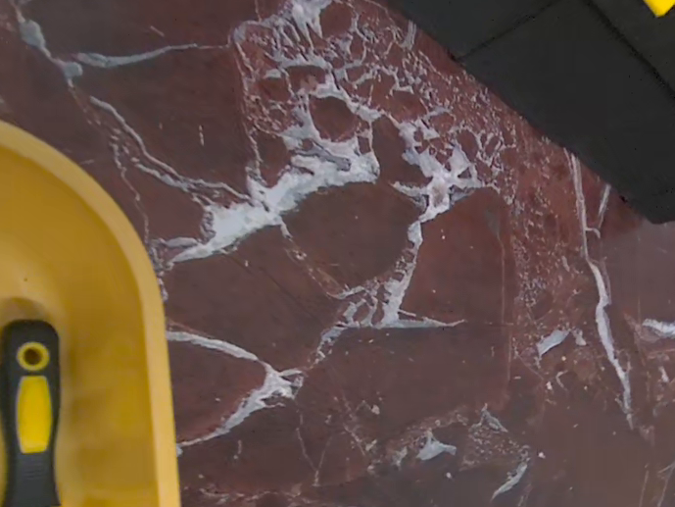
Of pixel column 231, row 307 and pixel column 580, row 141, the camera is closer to pixel column 231, row 307.
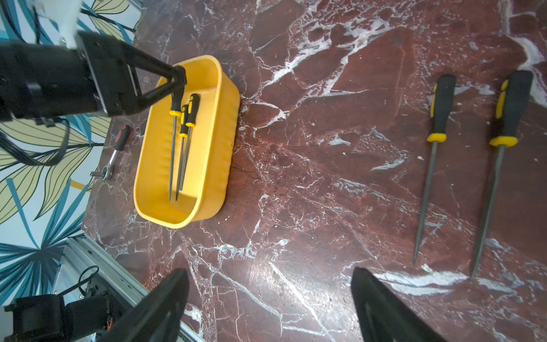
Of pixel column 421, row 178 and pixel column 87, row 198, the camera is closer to pixel column 421, row 178.
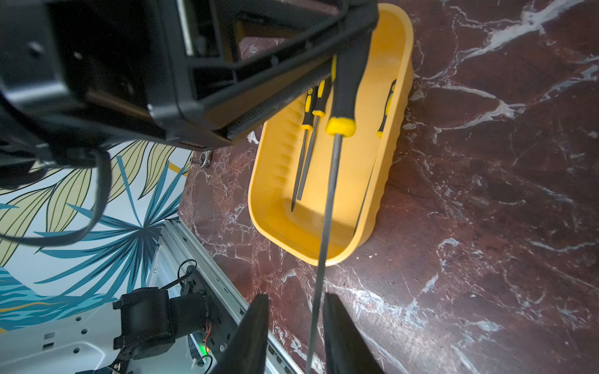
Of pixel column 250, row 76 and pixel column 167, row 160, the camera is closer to pixel column 250, row 76.
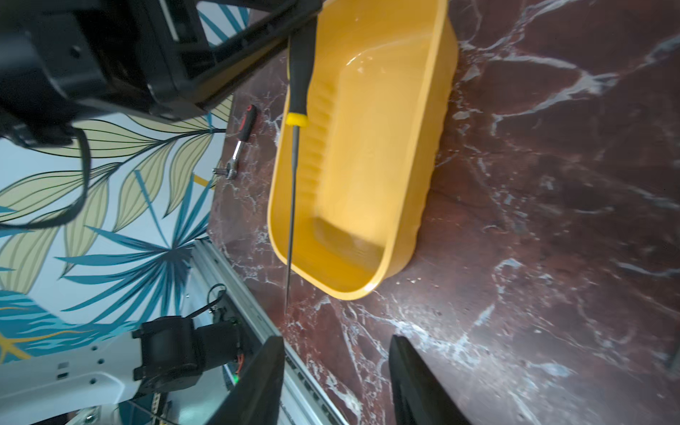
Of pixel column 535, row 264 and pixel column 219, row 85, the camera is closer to pixel column 219, row 85.
